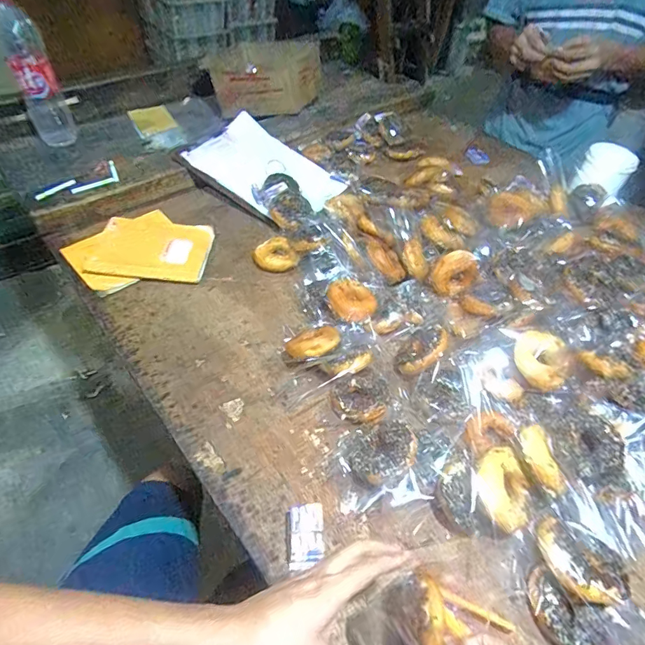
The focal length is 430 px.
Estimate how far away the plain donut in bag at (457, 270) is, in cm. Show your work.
Opposite edges: (430, 273), (478, 273)
Real span ≈ 8.6 cm
Apparent span = 478 − 430 = 48 px
Distance from the camera = focal length × real span / apparent span = 430 × 8.6 / 48 = 77.0 cm
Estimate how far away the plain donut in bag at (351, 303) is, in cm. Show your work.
Opposite edges: (326, 300), (377, 300)
Real span ≈ 8.5 cm
Apparent span = 377 − 326 = 51 px
Distance from the camera = focal length × real span / apparent span = 430 × 8.5 / 51 = 71.7 cm
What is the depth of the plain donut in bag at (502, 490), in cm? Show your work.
Opposite edges: (485, 453), (520, 529)
Real span ≈ 10.2 cm
Apparent span = √((520 − 485)² + (529 − 453)²) = 84 px
Distance from the camera = focal length × real span / apparent span = 430 × 10.2 / 84 = 52.2 cm
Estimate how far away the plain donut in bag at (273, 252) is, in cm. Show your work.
Opposite edges: (255, 264), (289, 241)
Real span ≈ 8.0 cm
Apparent span = √((289 − 255)² + (264 − 241)²) = 41 px
Distance from the camera = focal length × real span / apparent span = 430 × 8.0 / 41 = 83.9 cm
